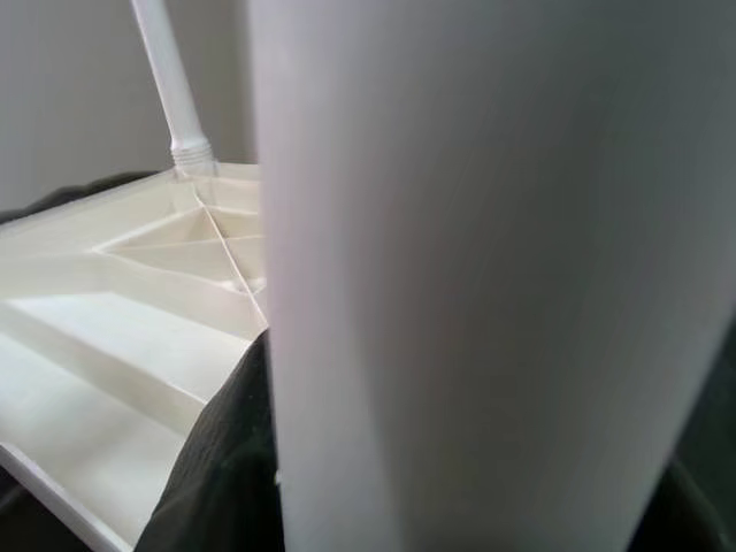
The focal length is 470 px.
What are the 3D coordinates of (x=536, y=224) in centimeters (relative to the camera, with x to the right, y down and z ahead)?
(1.7, -0.5, 4.9)

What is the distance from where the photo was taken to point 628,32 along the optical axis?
43mm

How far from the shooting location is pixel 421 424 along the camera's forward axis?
0.06 meters

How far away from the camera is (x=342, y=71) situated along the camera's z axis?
0.160 feet

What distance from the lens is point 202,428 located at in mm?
65

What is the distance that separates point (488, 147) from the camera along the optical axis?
0.05 meters

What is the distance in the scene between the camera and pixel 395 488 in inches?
2.50

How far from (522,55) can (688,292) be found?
0.107ft

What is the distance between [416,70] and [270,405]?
0.05 meters

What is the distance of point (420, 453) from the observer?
0.06 m

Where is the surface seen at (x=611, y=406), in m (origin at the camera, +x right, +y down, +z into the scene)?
(0.030, 0.017, 0.058)

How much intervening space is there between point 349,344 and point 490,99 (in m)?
0.03

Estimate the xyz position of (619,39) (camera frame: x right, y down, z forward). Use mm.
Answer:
(23, -22, 43)

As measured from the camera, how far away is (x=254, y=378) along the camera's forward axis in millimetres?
70

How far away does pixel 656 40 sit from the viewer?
0.04m

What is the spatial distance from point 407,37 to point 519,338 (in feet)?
0.12
